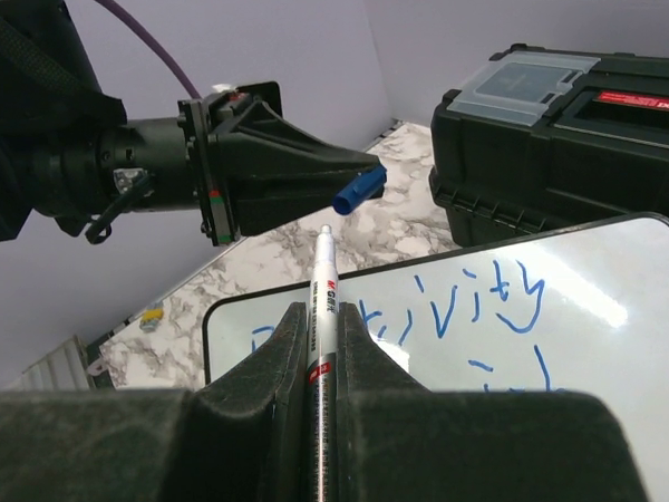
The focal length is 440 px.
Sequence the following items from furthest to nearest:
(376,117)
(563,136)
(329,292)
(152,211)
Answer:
(376,117) → (563,136) → (152,211) → (329,292)

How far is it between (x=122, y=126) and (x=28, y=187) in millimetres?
63

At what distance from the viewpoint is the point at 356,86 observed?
0.865m

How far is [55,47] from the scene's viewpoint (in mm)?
214

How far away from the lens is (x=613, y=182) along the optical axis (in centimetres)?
37.4

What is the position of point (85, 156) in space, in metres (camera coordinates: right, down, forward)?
(-0.138, -0.052, 0.244)

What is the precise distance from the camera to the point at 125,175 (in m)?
0.247

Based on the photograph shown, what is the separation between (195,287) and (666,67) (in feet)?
2.246

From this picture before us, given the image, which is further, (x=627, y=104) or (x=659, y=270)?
(x=627, y=104)

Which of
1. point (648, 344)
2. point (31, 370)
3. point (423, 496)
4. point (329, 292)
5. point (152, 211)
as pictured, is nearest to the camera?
point (423, 496)

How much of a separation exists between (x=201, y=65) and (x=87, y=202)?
49.9 cm

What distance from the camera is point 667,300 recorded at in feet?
1.074

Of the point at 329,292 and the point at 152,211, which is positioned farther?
the point at 152,211

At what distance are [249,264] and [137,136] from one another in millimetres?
493

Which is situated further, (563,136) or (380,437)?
(563,136)

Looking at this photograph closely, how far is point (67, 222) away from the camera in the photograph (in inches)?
11.09

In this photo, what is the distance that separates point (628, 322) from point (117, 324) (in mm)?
758

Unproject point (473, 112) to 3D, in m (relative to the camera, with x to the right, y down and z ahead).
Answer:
(0.149, -0.148, 0.464)

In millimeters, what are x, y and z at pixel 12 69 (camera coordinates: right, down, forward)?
(-151, -85, 208)

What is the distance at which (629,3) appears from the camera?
0.472 meters

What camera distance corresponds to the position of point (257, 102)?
28.8cm

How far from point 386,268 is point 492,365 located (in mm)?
119

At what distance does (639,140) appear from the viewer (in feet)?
1.181
